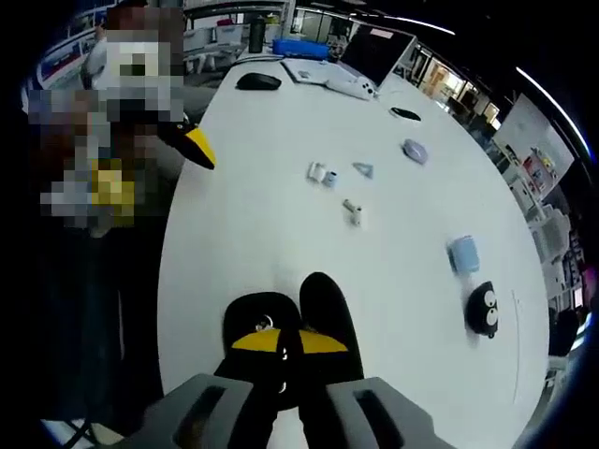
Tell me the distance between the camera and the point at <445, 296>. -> I'd estimate 17.5 cm.
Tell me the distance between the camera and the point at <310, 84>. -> I'd estimate 40.4 cm.
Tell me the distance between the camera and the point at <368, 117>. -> I'd estimate 34.6 cm.
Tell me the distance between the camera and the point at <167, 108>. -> I'd estimate 14.6 cm.
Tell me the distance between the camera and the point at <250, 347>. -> I'd estimate 8.2 cm.
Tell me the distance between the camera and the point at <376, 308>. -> I'd estimate 16.2 cm.
